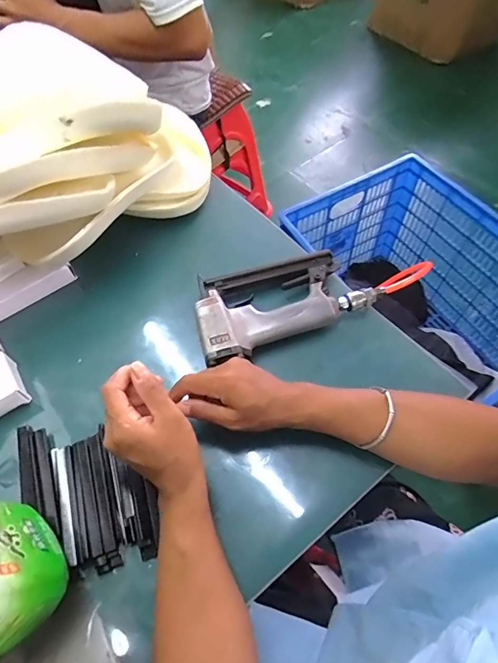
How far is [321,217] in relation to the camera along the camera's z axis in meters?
1.15

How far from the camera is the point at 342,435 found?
1.274 ft

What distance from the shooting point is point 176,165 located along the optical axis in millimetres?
571

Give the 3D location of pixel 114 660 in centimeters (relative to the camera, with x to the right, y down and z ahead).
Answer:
(-11.2, 27.3, 33.1)

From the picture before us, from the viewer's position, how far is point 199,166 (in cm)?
59.2

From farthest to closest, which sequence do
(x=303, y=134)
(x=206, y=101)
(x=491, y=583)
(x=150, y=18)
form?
(x=303, y=134)
(x=206, y=101)
(x=150, y=18)
(x=491, y=583)

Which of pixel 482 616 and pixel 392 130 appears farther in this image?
pixel 392 130

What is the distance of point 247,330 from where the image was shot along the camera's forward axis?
0.46 m

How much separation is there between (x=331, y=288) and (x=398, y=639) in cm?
38.9

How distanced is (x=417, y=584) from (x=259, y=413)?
0.691 feet

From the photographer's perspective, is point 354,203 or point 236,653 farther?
point 354,203

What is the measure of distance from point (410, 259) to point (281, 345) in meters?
1.13

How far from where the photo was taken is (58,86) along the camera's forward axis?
464 millimetres

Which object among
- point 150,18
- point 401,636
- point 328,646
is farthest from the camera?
point 150,18

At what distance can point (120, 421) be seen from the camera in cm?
32.4

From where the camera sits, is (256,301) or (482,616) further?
(256,301)

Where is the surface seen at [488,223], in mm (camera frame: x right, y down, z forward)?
(647, -292, 1076)

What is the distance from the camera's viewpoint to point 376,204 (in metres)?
1.26

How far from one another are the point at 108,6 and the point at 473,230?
1.04 metres

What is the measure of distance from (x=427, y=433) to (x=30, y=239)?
511mm

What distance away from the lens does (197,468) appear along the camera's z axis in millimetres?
347

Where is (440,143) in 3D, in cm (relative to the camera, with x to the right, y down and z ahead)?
(87.4, -86.0, 182.3)

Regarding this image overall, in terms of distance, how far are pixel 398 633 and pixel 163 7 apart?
0.94 metres
